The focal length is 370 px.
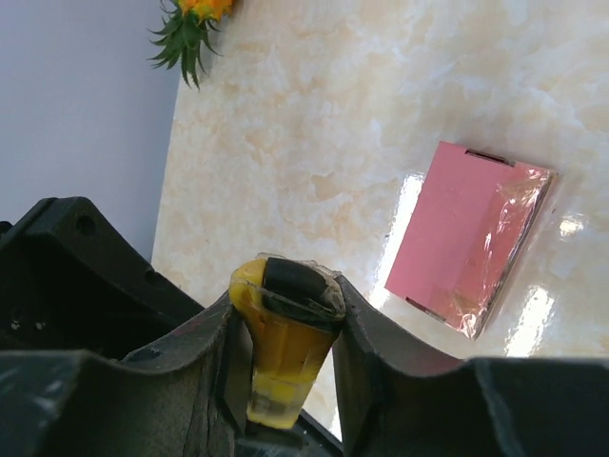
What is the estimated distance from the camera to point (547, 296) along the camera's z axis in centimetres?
26.1

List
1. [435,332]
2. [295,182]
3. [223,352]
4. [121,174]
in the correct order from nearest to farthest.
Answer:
[223,352]
[435,332]
[295,182]
[121,174]

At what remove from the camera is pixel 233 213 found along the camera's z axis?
48.9 cm

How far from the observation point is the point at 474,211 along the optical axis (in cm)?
26.7

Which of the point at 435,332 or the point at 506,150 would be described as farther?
the point at 435,332

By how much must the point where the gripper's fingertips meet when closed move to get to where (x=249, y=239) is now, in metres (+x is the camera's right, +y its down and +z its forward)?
(-0.065, -0.010, 0.320)

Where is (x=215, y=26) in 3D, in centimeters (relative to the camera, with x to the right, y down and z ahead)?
(-12.1, -28.0, 50.5)

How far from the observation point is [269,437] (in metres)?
0.139

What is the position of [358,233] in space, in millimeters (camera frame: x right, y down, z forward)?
(52, 2, 364)

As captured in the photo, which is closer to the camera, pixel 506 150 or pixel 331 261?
pixel 506 150

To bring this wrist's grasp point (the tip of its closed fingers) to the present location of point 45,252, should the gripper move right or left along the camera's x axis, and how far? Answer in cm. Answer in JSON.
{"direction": "left", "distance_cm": 8.4}

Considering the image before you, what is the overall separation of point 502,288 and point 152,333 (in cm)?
24.8

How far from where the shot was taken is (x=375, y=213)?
1.149 feet

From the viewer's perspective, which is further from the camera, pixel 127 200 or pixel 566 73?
pixel 127 200

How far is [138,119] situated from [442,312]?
0.548 meters

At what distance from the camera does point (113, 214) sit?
2.054 ft

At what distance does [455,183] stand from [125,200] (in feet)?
1.801

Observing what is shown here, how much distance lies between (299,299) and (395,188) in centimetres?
24.9

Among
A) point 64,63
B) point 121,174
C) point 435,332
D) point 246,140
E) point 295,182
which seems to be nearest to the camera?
point 435,332

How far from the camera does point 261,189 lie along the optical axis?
1.487ft

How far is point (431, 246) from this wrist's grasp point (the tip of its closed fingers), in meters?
0.173

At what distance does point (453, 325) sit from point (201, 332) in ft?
0.778

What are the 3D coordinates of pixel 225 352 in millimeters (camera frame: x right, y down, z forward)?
(-19, 30, 92)

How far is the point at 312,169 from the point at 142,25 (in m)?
0.384

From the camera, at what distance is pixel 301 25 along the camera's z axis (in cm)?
40.5

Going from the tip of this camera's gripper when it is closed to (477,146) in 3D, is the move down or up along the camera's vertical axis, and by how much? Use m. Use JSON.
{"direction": "up", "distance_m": 0.087}

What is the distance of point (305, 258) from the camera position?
0.408 metres
